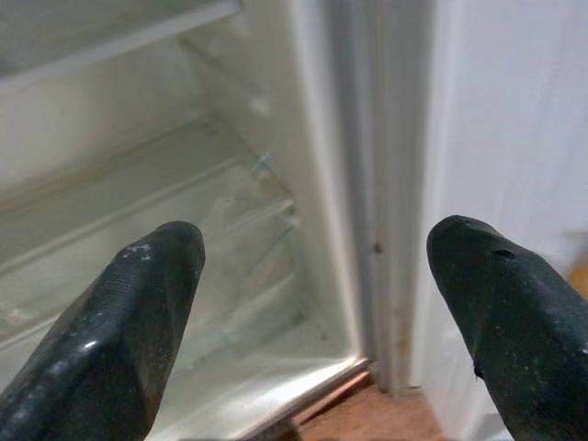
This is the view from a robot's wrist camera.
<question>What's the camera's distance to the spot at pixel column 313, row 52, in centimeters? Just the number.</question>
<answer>22.7</answer>
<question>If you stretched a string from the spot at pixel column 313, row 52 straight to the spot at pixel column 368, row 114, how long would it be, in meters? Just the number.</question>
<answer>0.052</answer>
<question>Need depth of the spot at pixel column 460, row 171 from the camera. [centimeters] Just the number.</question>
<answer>20.4</answer>
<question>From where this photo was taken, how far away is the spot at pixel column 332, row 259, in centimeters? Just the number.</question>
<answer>38.2</answer>
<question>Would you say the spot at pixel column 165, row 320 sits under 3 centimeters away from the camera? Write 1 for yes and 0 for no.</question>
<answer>0</answer>
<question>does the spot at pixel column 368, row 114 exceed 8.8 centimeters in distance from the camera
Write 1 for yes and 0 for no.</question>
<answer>1</answer>
